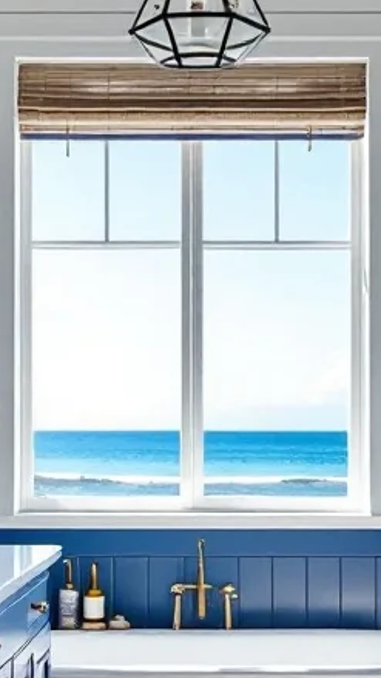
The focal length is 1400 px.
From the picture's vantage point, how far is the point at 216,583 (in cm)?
485

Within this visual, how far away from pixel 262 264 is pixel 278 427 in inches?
186

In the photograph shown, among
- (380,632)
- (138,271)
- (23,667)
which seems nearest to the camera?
(23,667)

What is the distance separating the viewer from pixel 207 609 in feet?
15.8

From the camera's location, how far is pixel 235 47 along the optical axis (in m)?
4.19

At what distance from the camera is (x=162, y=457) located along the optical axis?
1206 cm

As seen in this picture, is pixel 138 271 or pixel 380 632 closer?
pixel 380 632

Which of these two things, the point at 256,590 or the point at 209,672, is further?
the point at 256,590

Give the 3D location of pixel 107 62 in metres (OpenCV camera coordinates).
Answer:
(-0.30, -0.97, 5.01)

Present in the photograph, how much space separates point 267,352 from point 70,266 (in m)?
1.43

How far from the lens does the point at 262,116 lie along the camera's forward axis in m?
5.00

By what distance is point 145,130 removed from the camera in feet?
16.5

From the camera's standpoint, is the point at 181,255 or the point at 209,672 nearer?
the point at 209,672

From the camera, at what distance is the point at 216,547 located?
4850mm

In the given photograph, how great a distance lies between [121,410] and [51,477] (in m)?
6.64

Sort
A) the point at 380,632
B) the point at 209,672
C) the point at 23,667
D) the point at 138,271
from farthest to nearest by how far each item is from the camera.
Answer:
the point at 138,271 > the point at 380,632 > the point at 209,672 > the point at 23,667

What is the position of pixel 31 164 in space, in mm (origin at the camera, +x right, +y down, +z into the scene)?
(-575, -628, 5094)

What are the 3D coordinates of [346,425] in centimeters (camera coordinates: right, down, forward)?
(58, 32, 521)

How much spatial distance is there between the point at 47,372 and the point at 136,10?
7.94 feet

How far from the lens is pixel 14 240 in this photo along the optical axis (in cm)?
494

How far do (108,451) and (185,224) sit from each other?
24.1 ft

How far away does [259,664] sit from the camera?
4.73 metres

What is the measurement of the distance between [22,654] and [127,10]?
252 centimetres
